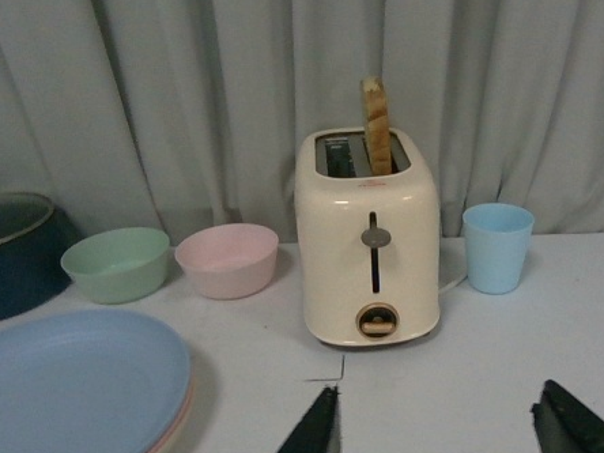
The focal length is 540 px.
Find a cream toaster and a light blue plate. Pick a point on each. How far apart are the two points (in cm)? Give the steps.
Cream toaster: pixel (367, 229), depth ≈ 45.4 cm
Light blue plate: pixel (53, 403), depth ≈ 47.4 cm
Offset across the image ≈ 31.6 cm
Depth offset = 47.4 − 45.4 = 2.0 cm
Total distance = √(offset across the image² + depth offset²) = √(31.6² + 2.0²) = 31.7 cm
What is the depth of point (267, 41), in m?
0.579
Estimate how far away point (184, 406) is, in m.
0.434
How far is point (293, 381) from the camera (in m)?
0.494
